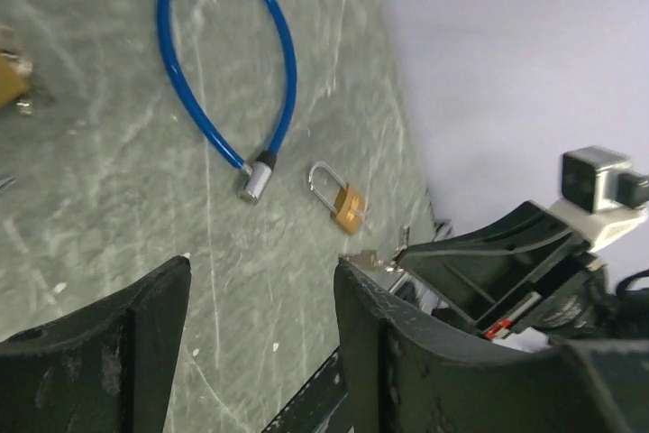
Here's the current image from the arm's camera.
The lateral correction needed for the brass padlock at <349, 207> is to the right.
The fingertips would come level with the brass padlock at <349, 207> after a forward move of 26.4 centimeters.
